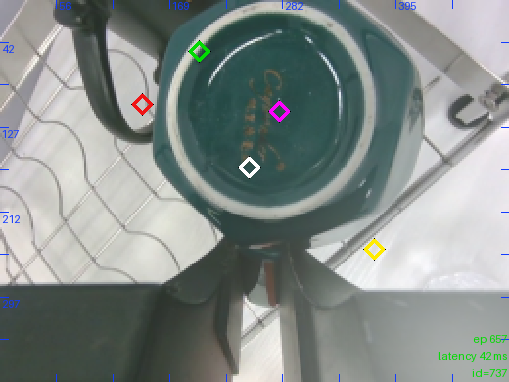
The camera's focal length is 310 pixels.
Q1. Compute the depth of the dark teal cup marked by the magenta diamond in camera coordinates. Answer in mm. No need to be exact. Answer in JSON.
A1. {"estimate_mm": 95}

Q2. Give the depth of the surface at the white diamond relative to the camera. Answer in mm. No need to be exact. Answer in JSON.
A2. {"estimate_mm": 96}

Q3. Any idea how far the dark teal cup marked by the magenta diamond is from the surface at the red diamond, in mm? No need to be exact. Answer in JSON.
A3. {"estimate_mm": 228}

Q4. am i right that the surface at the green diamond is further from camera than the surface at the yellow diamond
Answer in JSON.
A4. {"estimate": false}

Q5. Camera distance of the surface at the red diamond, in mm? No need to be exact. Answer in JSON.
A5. {"estimate_mm": 285}

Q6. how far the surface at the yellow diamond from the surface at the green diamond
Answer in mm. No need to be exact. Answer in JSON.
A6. {"estimate_mm": 192}

